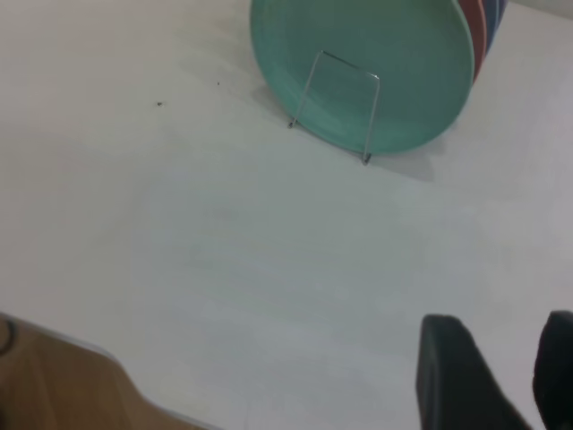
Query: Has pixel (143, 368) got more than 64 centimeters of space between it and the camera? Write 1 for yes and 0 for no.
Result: 0
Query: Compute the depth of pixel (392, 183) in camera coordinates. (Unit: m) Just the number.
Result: 0.525
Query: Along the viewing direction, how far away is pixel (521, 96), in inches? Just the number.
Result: 23.7
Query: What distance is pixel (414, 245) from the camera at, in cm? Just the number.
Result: 49.3
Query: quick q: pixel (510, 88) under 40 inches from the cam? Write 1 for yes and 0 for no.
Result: 1
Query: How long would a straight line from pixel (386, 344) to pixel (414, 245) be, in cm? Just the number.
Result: 9.9
